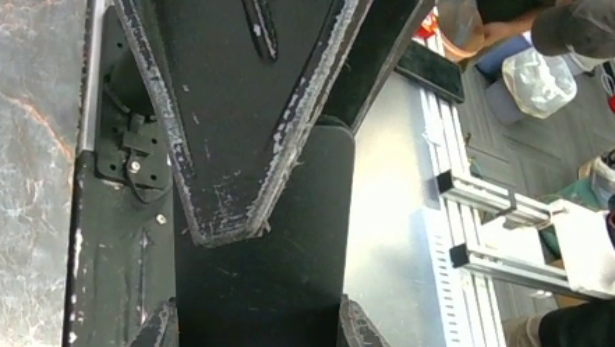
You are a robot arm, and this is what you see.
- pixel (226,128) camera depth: 11.2 centimeters.
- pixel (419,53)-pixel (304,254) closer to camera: Pixel (304,254).
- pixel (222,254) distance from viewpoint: 13.1 centimeters.
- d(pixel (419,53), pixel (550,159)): 222.3 centimeters.
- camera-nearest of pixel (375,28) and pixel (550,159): Pixel (375,28).
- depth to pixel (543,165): 286.6 centimeters.
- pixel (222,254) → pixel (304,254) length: 1.8 centimeters.
